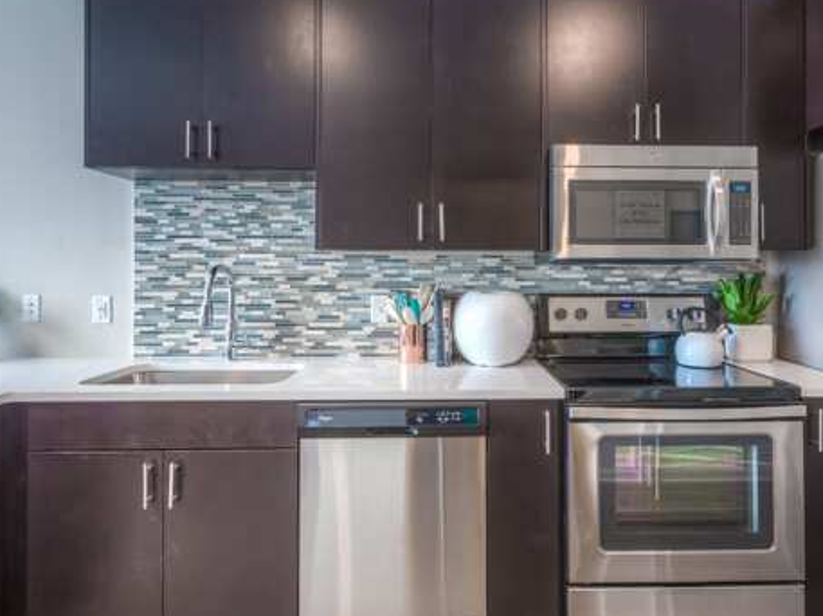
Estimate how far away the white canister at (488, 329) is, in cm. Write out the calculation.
Edge pixels: (452, 328), (534, 328)
Real size ~ 28.4 cm
Size in the image = 534 - 452 = 82 px
Focal length ~ 610 px
Distance from the camera = focal length * real size / size in the image = 610 * 28.4 / 82 = 211.3 cm
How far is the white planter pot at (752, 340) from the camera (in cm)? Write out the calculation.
Edge pixels: (725, 342), (774, 342)
Real size ~ 17.9 cm
Size in the image = 774 - 725 = 49 px
Distance from the camera = focal length * real size / size in the image = 610 * 17.9 / 49 = 222.8 cm
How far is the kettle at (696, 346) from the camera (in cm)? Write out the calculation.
Edge pixels: (674, 348), (725, 348)
Real size ~ 17.9 cm
Size in the image = 725 - 674 = 51 px
Distance from the camera = focal length * real size / size in the image = 610 * 17.9 / 51 = 214.1 cm
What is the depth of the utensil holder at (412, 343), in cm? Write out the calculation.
Edge pixels: (412, 323), (412, 364)
Real size ~ 14.6 cm
Size in the image = 364 - 323 = 41 px
Distance from the camera = focal length * real size / size in the image = 610 * 14.6 / 41 = 217.2 cm
